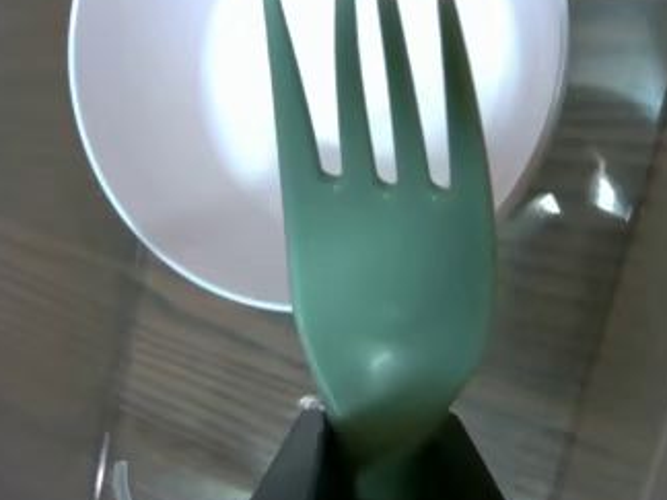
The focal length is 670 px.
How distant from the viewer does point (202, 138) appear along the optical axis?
173 millimetres

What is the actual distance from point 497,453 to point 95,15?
0.172m

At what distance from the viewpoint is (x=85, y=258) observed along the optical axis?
0.858 feet

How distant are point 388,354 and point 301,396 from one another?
0.157 meters

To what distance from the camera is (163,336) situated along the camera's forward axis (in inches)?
9.96

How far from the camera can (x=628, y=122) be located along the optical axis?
0.184 metres

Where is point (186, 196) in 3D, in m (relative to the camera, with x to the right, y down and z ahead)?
(-0.037, -0.014, 0.172)

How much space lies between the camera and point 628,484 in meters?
0.200

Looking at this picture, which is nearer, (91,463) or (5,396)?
(5,396)

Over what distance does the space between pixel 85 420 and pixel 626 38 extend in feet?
0.775

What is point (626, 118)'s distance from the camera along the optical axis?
0.185 metres

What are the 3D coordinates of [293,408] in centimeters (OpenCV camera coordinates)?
(-1.3, 5.5, 23.7)

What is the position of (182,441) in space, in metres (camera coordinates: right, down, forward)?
(-0.055, 0.071, 0.257)

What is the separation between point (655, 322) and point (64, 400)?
0.215 m

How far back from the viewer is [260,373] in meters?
0.240

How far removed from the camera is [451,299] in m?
0.086

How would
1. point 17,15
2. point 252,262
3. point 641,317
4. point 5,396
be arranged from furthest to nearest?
point 17,15 > point 5,396 > point 641,317 > point 252,262

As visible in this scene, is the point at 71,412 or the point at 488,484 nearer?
the point at 488,484

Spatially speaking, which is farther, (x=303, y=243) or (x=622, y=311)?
(x=622, y=311)

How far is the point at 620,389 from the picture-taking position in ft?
0.645

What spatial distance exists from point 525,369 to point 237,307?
0.330 feet

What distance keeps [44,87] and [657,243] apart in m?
0.224

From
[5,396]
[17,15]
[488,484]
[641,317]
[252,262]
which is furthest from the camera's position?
[17,15]
